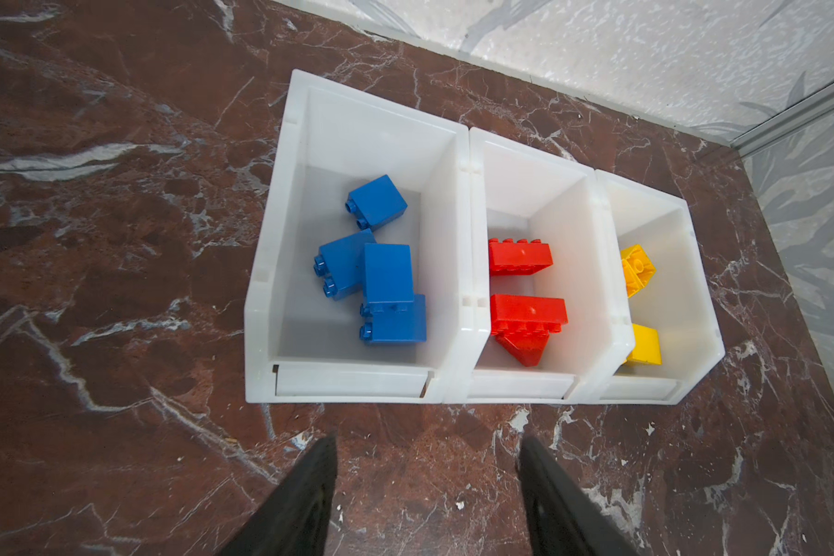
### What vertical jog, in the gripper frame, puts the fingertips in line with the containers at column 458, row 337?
1.0 inches down

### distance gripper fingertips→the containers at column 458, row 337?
3.7 inches

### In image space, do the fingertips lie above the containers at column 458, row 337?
no

